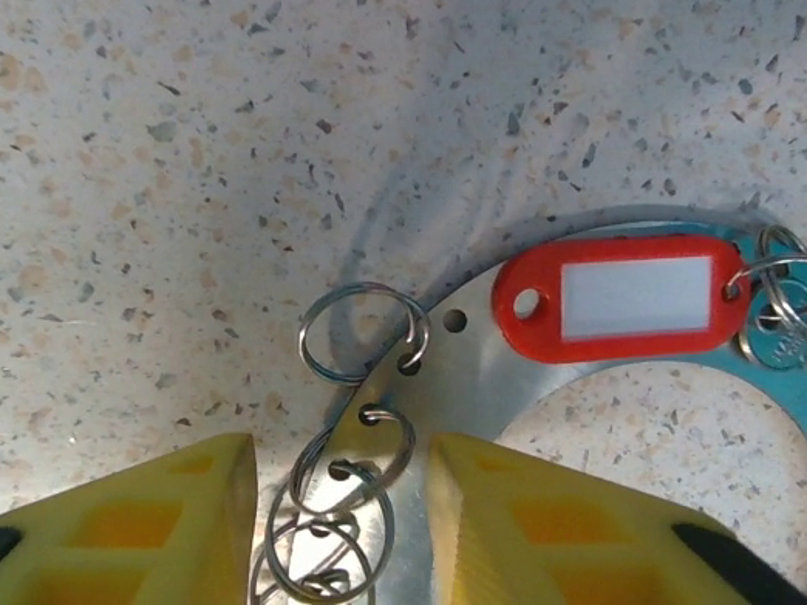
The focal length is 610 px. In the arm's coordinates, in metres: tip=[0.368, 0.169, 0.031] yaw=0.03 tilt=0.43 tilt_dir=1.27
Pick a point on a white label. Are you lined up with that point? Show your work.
White label: at (622, 297)
Going straight down, the gripper lands at: (327, 423)
Error right in the picture ≈ 0.057 m
Error up in the picture ≈ 0.021 m
Picture right, in the arm's axes = (cos(yaw), sin(yaw)) = (cos(0.03), sin(0.03)) = (1.000, 0.030)
Picture up, in the arm's axes = (-sin(yaw), cos(yaw)) = (-0.030, 1.000)
Move = error right × picture right + error up × picture up = 0.057 × (1.000, 0.030) + 0.021 × (-0.030, 1.000) = (0.056, 0.023) m
New position = tip + move = (0.368, 0.169) + (0.056, 0.023) = (0.424, 0.192) m
Length of the move = √(0.056² + 0.023²) = 0.061 m
Lined up (within 0.02 m)? 0.061 ≥ 0.02, so no
